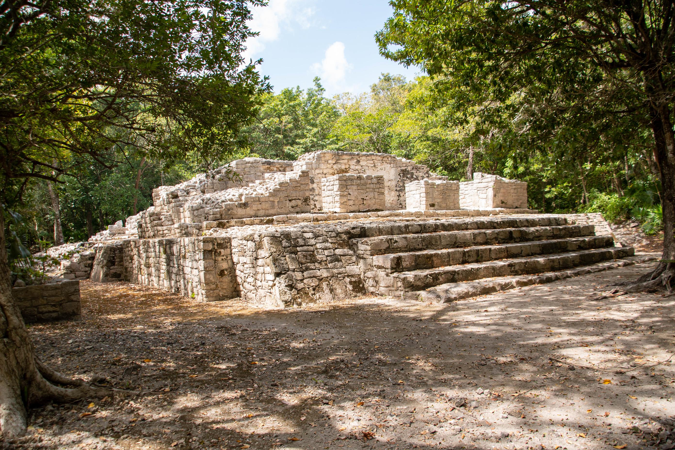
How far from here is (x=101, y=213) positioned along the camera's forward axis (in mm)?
28906

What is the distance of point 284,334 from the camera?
4801mm

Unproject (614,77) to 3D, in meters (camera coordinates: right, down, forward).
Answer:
(4.01, -2.13, 5.79)

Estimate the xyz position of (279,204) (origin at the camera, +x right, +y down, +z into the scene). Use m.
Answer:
(-1.68, -0.60, 11.66)

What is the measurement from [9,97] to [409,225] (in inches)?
264

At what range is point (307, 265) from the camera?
704 centimetres

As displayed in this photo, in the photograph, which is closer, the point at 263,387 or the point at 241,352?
the point at 263,387

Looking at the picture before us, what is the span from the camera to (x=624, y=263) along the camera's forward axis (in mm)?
9062

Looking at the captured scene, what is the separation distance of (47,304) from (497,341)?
6.31m

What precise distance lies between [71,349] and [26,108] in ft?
8.04

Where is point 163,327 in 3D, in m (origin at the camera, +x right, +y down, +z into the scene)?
(-2.38, 1.40, 5.46)

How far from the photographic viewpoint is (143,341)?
14.8ft

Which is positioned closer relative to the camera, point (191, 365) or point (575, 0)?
point (191, 365)

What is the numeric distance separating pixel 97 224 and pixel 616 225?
3196cm

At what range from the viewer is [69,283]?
20.6 ft

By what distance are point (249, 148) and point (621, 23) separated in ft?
23.4

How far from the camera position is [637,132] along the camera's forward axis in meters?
7.01

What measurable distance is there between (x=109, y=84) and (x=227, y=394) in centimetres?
376

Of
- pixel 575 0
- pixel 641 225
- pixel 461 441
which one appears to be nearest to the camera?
pixel 461 441

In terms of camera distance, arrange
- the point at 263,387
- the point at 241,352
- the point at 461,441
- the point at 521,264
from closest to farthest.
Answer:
the point at 461,441
the point at 263,387
the point at 241,352
the point at 521,264

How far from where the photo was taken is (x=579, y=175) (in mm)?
15367

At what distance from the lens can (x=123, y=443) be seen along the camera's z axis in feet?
7.75

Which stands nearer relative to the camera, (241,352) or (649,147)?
(241,352)
